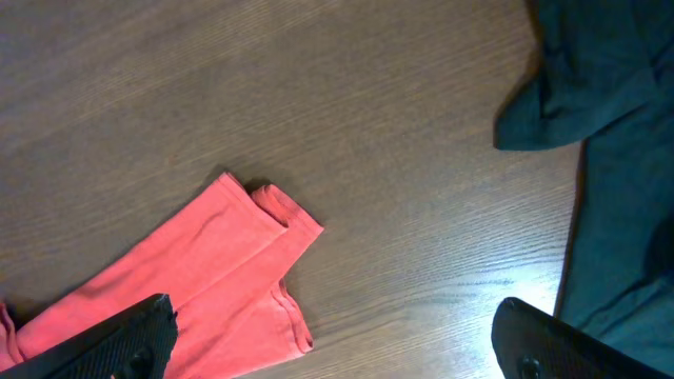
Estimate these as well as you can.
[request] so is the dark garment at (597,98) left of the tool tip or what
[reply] No.
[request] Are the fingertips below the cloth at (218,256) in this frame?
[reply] Yes.
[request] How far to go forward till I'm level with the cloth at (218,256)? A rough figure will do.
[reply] 7 in.
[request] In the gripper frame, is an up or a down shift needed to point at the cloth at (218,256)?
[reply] Down.
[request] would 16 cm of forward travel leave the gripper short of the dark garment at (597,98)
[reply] Yes.
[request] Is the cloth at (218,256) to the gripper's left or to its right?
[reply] Left.
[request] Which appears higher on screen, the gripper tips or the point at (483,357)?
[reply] The gripper tips.
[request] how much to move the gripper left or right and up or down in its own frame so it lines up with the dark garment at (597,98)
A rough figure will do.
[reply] 8 in to the right / 1 in up.
